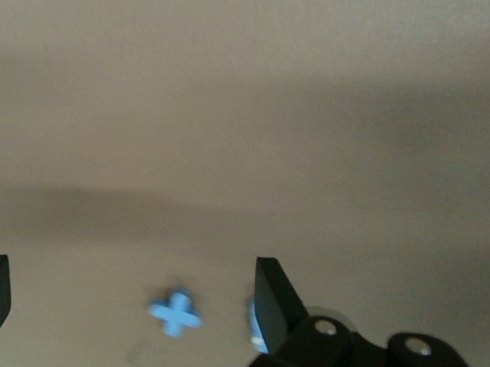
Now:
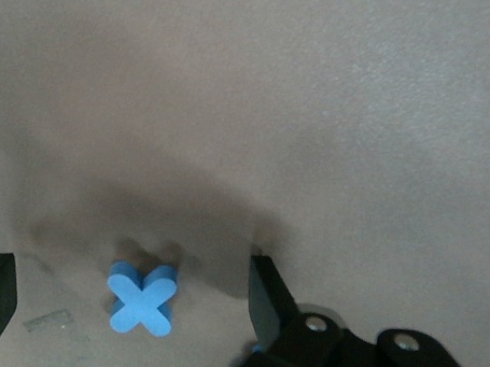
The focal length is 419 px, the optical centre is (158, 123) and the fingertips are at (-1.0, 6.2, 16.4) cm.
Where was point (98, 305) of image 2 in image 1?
[159, 330]
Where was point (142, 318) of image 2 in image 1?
[193, 335]
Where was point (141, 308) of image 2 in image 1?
[189, 327]
